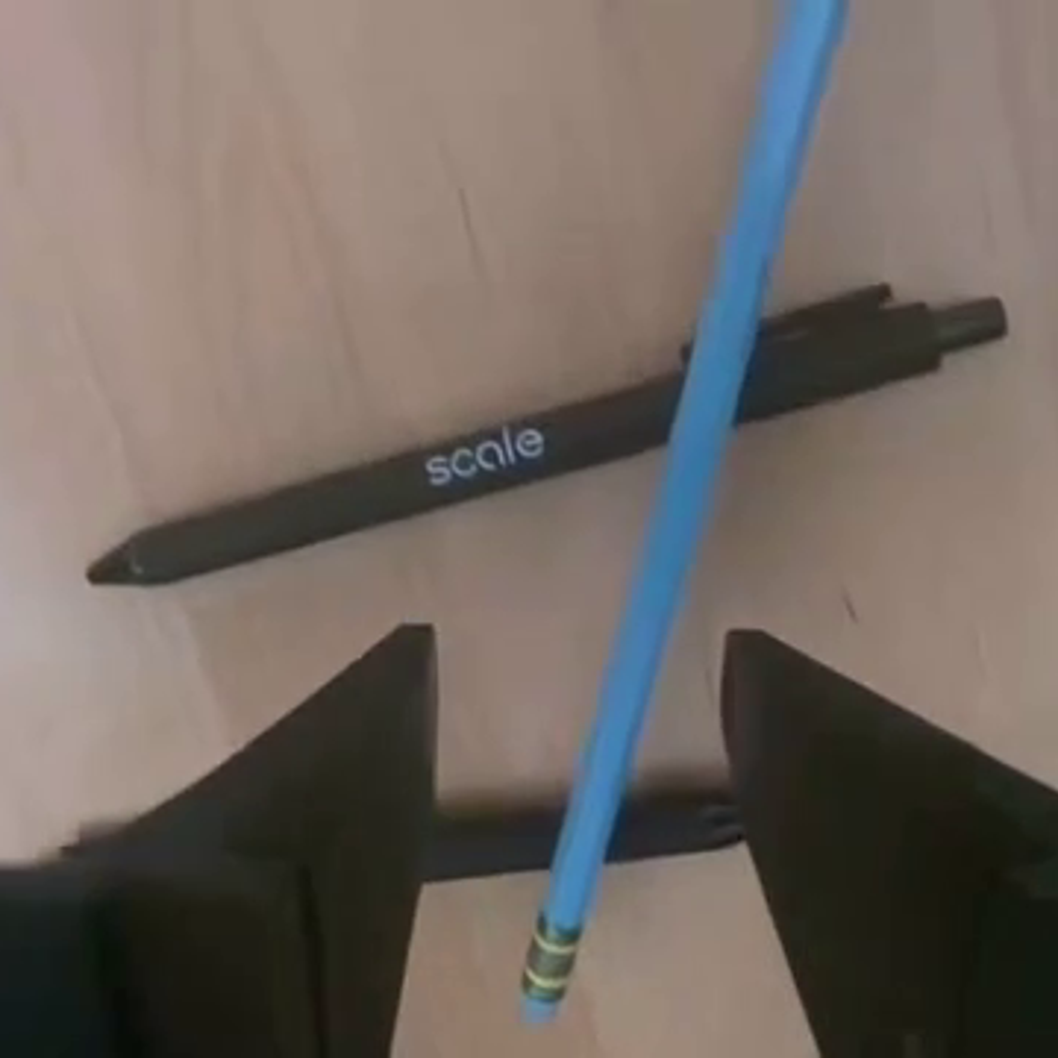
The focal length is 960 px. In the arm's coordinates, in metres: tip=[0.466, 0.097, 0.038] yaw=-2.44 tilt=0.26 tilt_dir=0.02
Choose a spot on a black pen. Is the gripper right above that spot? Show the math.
Black pen: at (533, 442)
Where the gripper would land: (620, 586)
Gap right in the picture: about -0.013 m
Gap up in the picture: about 0.024 m
Picture right, in the arm's axes = (cos(yaw), sin(yaw)) = (cos(-2.44), sin(-2.44)) = (-0.764, -0.645)
Picture up, in the arm's axes = (-sin(yaw), cos(yaw)) = (0.645, -0.764)
Move = gap right * picture right + gap up * picture up = -0.013 * (-0.764, -0.645) + 0.024 * (0.645, -0.764) = (0.025, -0.010) m
New position = tip + move = (0.466, 0.097) + (0.025, -0.010) = (0.491, 0.087) m
Length of the move = sqrt(0.025^2 + (-0.010)^2) = 0.027 m
Lined up (within 0.02 m)? 0.027 >= 0.02, so no
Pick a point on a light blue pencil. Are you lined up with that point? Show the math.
Light blue pencil: at (695, 483)
Where the gripper would land: (620, 586)
Gap right in the picture: about 0.011 m
Gap up in the picture: about 0.018 m
Picture right, in the arm's axes = (cos(yaw), sin(yaw)) = (cos(-2.44), sin(-2.44)) = (-0.764, -0.645)
Picture up, in the arm's axes = (-sin(yaw), cos(yaw)) = (0.645, -0.764)
Move = gap right * picture right + gap up * picture up = 0.011 * (-0.764, -0.645) + 0.018 * (0.645, -0.764) = (0.003, -0.021) m
New position = tip + move = (0.466, 0.097) + (0.003, -0.021) = (0.469, 0.076) m
Length of the move = sqrt(0.003^2 + (-0.021)^2) = 0.021 m
Lined up (within 0.02 m)? 0.021 >= 0.02, so no
